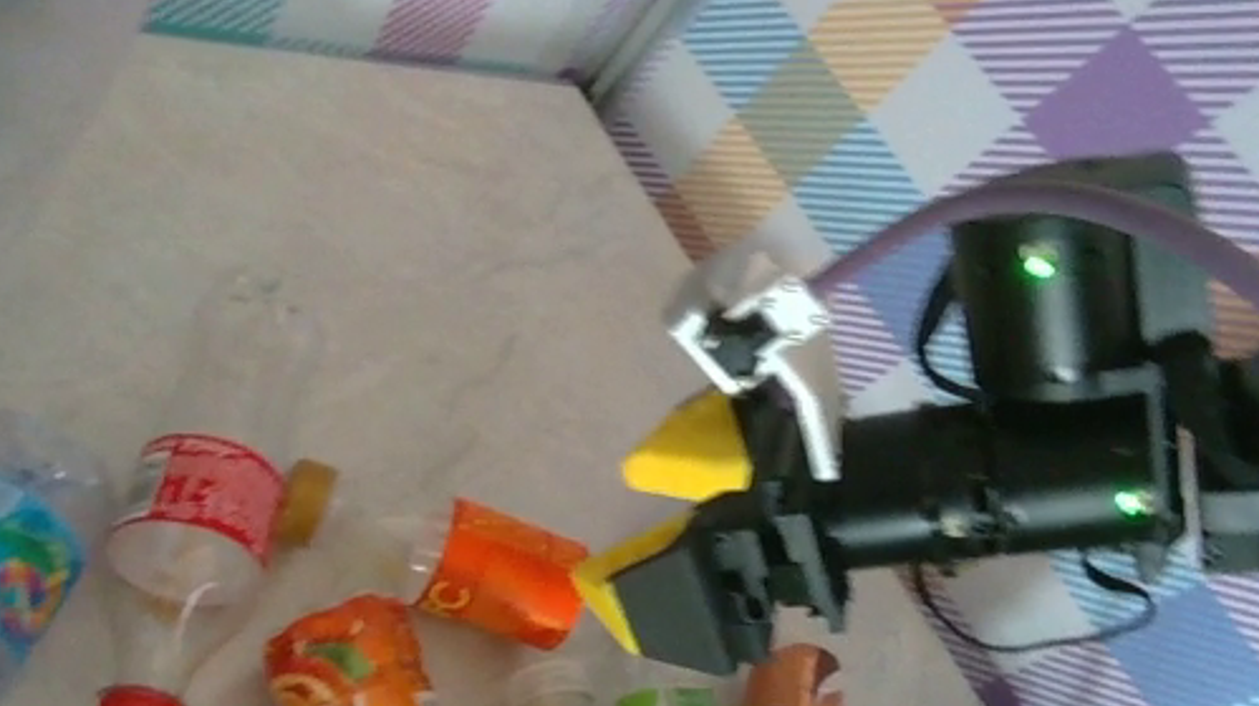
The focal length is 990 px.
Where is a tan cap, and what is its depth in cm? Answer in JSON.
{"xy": [309, 485], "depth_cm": 44.8}
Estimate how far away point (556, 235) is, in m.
0.740
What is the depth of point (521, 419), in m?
0.615
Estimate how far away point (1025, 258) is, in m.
0.286
